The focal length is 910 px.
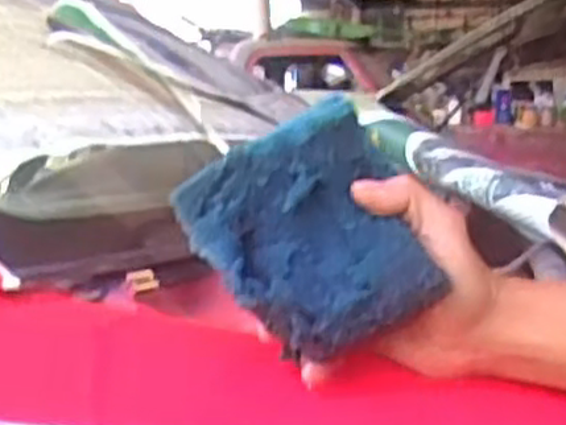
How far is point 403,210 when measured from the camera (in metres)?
0.427

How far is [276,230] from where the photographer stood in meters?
0.439

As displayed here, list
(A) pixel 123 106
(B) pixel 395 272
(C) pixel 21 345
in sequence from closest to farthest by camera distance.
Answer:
(B) pixel 395 272 → (C) pixel 21 345 → (A) pixel 123 106

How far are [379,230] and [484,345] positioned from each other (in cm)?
7.5

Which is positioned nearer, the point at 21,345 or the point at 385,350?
the point at 385,350

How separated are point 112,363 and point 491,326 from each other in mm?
207

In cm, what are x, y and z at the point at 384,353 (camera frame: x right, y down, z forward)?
(5.1, 7.1, 45.8)

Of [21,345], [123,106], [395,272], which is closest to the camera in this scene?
[395,272]

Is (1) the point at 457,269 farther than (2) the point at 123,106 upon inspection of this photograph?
No

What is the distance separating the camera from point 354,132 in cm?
42.1

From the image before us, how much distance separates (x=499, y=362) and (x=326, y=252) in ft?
0.325

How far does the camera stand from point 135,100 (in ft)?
2.603

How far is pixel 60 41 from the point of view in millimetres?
812

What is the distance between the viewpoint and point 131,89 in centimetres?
80.5

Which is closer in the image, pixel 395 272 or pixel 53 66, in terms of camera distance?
pixel 395 272

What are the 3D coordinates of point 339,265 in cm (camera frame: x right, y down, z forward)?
(2.7, 2.5, 43.1)

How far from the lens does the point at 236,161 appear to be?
0.438m

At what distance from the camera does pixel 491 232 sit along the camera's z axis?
3.022ft

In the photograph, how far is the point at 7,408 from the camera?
1.671 ft

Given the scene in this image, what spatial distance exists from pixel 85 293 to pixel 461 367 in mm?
238

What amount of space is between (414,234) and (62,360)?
0.207 m

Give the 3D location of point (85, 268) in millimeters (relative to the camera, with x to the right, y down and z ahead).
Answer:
(-120, 34, 563)
